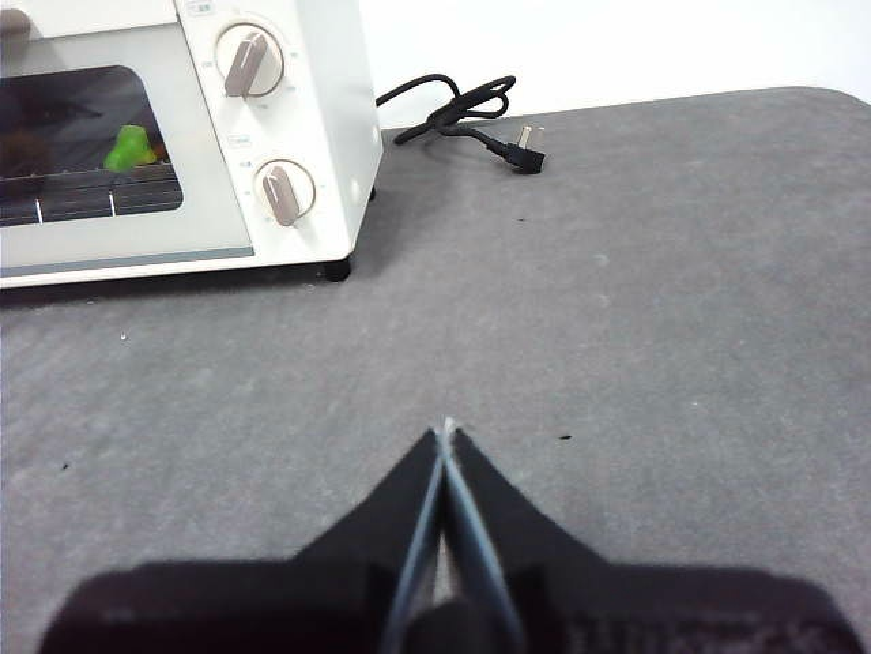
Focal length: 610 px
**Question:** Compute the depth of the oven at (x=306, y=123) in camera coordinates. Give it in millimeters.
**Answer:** It's about 353 millimeters away.

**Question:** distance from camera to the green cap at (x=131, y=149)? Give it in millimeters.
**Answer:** Close to 377 millimeters.

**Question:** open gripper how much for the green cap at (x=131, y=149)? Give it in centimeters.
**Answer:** 2.8 centimeters or so.

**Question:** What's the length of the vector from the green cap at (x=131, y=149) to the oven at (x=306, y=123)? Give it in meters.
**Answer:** Best guess: 0.115 meters.

